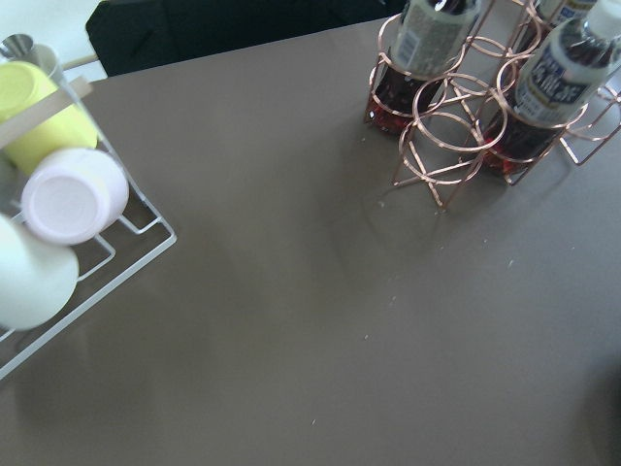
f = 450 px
hey which is further back, the point at (x=44, y=307) or the point at (x=135, y=143)
point at (x=135, y=143)
What's the depth to the point at (x=419, y=207), in cm?
50.2
Does the point at (x=469, y=167) or the point at (x=33, y=366) sit farther from the camera?
point at (x=469, y=167)
Tell me how much more distant the point at (x=210, y=311) is than the point at (x=582, y=30). Measure in cm.
8.8
